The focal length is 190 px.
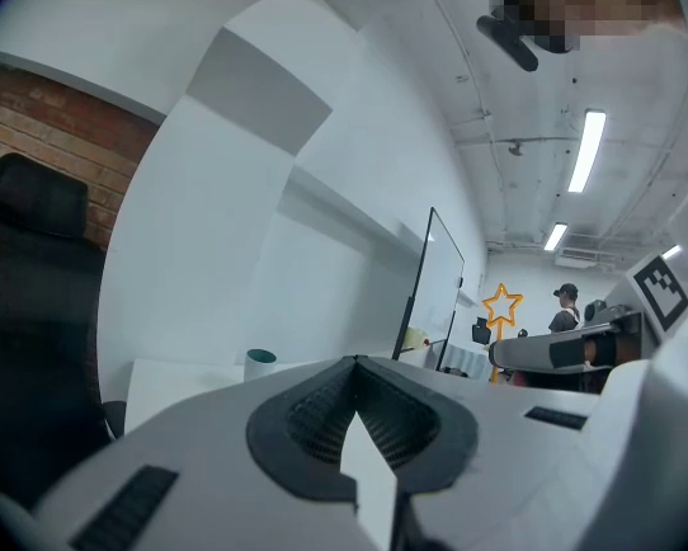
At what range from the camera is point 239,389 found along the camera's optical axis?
71mm

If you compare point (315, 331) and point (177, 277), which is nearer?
point (177, 277)

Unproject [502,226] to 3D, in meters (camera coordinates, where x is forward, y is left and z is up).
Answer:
(3.196, -3.242, 0.981)

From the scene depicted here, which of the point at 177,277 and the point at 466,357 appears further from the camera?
the point at 466,357

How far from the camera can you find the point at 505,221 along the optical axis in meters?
3.07

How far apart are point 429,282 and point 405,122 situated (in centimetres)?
106.8

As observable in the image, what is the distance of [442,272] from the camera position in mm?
1307

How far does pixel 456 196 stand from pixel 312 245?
6.168 ft

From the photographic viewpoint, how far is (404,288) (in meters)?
1.52

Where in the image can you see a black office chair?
(17,324)

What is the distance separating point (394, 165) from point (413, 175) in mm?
238

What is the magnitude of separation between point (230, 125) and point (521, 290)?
551.9cm

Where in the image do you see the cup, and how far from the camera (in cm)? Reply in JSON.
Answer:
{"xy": [259, 357], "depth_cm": 45.4}

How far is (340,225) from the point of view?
0.96 m

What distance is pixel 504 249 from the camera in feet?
12.92

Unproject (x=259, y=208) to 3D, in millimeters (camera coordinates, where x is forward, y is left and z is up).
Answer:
(522, 250, 195)

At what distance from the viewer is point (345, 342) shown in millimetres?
1131

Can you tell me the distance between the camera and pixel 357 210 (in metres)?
0.86

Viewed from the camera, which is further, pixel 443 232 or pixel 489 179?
pixel 489 179
